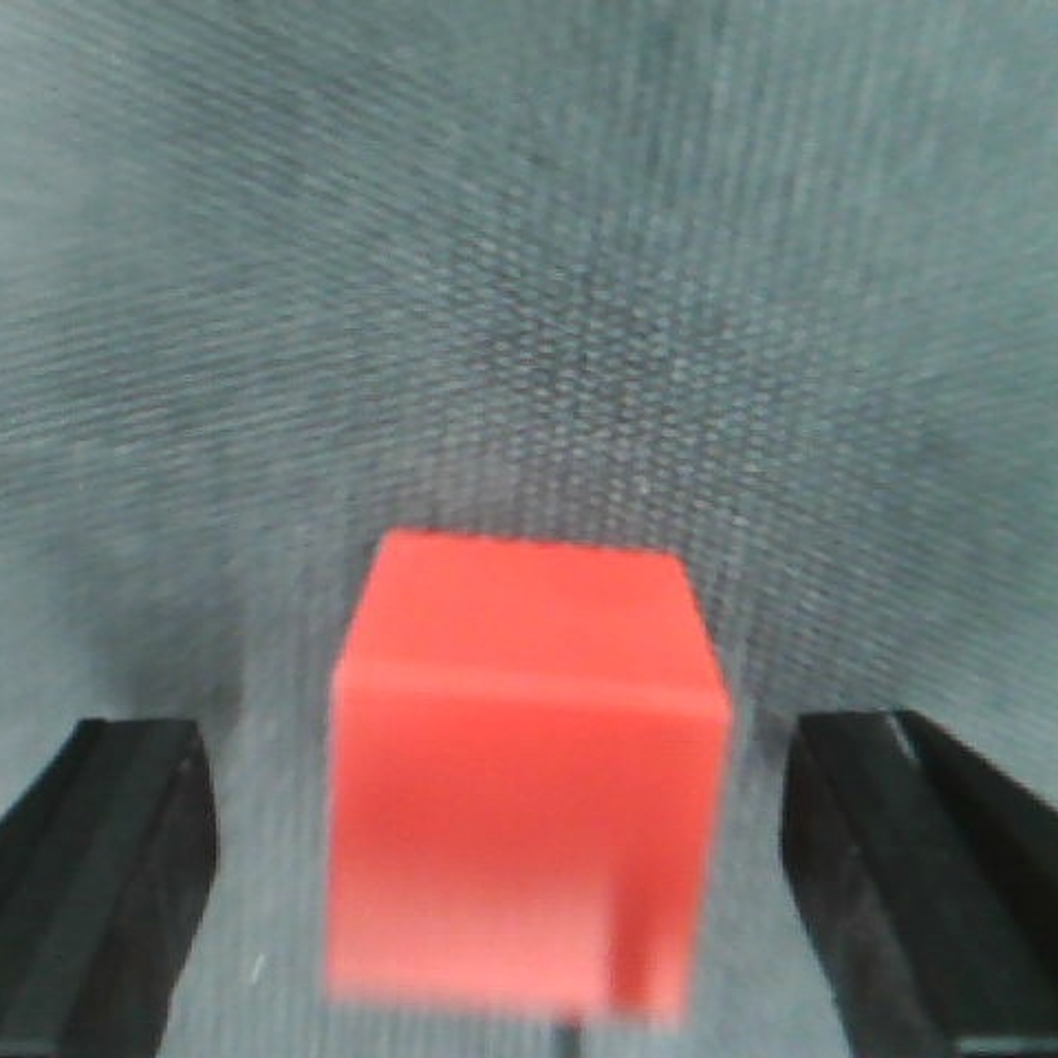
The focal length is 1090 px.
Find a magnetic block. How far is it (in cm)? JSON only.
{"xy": [532, 704], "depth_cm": 8.5}
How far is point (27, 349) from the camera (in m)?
0.106
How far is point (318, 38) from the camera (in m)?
0.095
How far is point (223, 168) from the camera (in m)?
0.099
